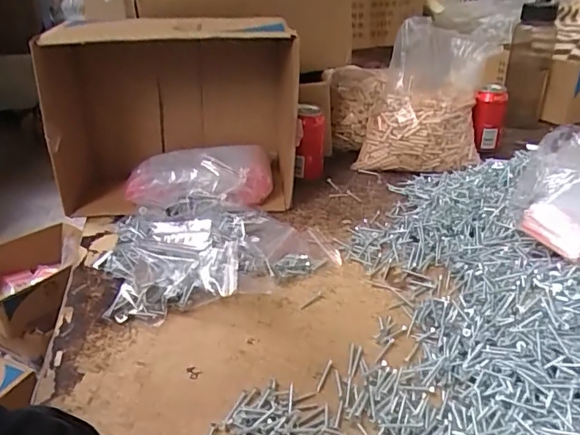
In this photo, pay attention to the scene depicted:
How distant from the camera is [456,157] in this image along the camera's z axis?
843mm

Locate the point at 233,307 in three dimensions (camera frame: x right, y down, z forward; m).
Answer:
(-0.059, 0.095, 0.541)

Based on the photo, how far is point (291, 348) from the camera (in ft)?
1.599

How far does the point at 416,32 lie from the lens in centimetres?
84.9

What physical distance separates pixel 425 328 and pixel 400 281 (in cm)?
8.8

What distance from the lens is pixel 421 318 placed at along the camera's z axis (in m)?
0.514

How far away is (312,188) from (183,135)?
21.5cm

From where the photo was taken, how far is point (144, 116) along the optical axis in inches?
29.61

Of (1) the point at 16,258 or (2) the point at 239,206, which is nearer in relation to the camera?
(2) the point at 239,206

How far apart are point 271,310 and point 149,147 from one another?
368 mm

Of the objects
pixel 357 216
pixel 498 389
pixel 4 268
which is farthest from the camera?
pixel 4 268

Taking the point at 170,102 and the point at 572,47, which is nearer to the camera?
the point at 170,102

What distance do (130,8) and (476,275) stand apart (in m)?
0.602

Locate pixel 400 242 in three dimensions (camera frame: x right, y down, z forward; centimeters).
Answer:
(14.0, 3.1, 64.2)

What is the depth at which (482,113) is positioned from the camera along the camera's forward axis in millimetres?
937

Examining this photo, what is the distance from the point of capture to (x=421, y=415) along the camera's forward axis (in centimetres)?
40.1

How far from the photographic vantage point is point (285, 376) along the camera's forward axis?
456 millimetres

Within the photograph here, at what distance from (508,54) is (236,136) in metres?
0.709

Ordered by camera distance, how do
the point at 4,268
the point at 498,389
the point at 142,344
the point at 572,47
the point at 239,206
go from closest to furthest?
the point at 498,389
the point at 142,344
the point at 239,206
the point at 572,47
the point at 4,268

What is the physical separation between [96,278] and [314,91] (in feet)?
1.454

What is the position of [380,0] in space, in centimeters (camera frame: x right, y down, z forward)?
(21.3, -51.1, 120.3)

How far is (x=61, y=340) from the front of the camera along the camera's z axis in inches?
19.59
